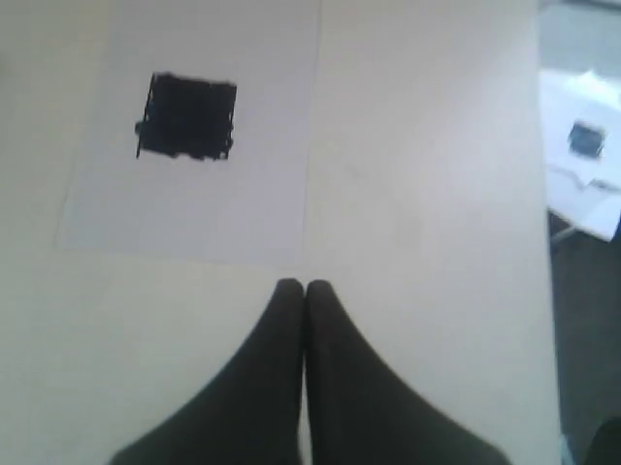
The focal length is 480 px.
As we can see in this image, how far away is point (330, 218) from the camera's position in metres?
0.377

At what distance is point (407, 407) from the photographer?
68 mm

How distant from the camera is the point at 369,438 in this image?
6.0cm

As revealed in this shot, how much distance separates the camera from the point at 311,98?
0.413m

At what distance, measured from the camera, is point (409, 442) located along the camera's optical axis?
0.060 metres

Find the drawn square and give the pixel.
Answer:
(187,116)

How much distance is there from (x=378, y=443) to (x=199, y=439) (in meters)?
0.022

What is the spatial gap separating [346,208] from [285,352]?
11.85 inches

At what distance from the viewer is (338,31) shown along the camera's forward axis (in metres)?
0.443

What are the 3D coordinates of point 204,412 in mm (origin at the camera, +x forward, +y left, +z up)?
(66, 14, -28)

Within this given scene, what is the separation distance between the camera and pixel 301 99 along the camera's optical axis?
1.350ft

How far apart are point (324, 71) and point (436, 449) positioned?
0.398 meters

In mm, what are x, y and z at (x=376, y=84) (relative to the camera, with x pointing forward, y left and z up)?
(426, -60, 114)

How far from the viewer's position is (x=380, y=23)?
45.2 cm
